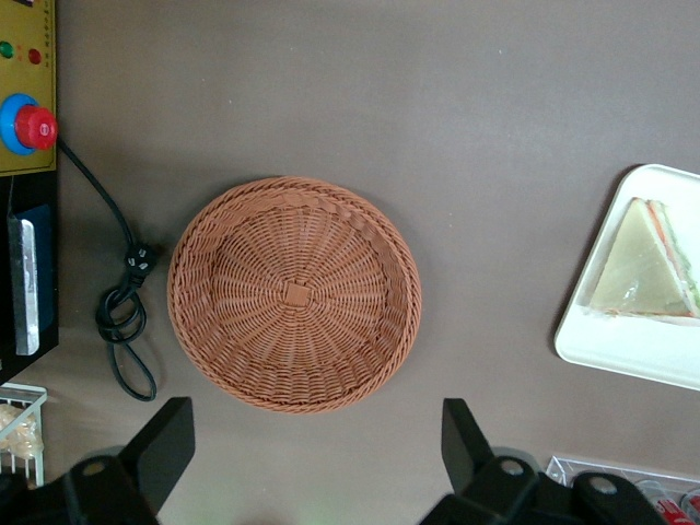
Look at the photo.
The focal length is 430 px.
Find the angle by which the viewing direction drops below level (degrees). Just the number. 73
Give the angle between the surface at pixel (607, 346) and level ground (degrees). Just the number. 1
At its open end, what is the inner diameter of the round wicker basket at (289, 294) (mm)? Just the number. 274
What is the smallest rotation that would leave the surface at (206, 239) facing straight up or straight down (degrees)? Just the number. 60
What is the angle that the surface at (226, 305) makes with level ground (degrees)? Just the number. 1
